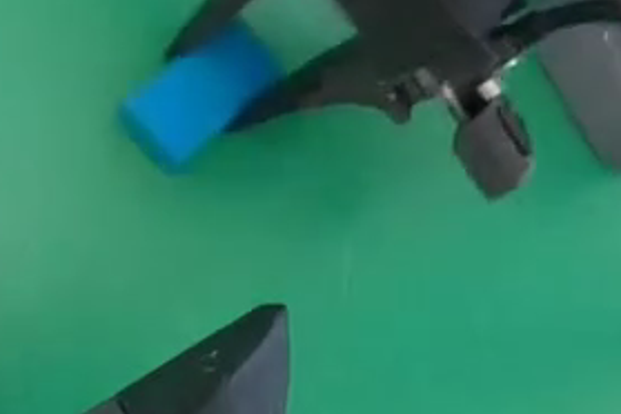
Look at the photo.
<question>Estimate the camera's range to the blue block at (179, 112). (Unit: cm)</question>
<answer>~26.8 centimeters.</answer>
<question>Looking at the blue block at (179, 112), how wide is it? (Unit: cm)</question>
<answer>~2.9 centimeters.</answer>
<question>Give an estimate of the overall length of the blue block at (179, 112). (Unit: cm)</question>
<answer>~5.9 centimeters.</answer>
